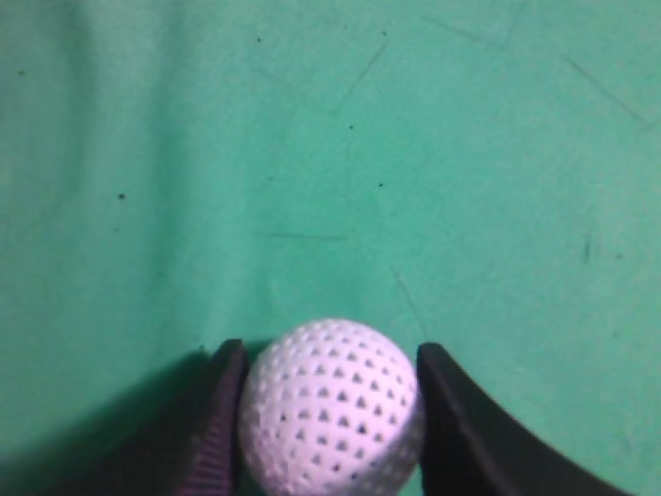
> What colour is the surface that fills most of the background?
Green
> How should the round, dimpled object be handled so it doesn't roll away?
Grip it gently but firmly from both sides around its middle.
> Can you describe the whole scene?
A pale, pinkish ball with a dimpled surface sits between two dark gripper fingers at the bottom of the view. Behind it is a green surface marked with scratches and small dark specks.
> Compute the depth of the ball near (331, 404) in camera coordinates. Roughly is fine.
4 inches
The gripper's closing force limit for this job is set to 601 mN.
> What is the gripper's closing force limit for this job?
601 mN
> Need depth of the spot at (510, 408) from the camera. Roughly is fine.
5 inches
